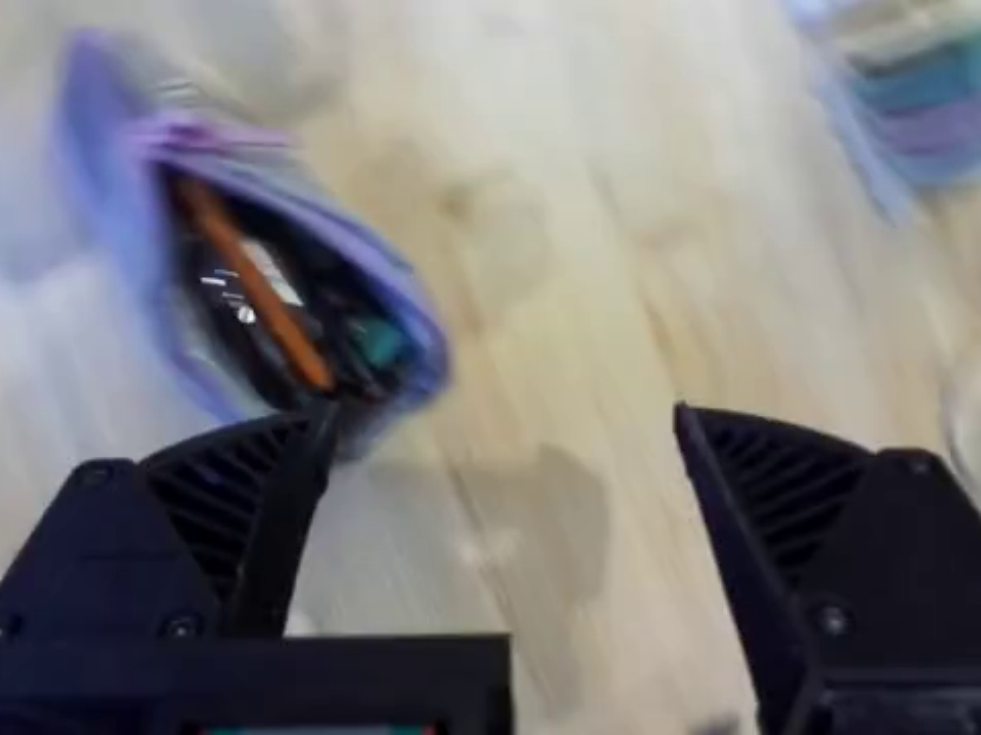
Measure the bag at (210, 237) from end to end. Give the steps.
Actual size ≈ 20.0 cm
Edge pixels: (62, 84), (388, 422)
Apparent size = √((388 − 62)² + (422 − 84)²) = 470 px
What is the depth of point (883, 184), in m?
0.460
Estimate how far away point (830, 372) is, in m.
0.455
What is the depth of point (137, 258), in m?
0.294
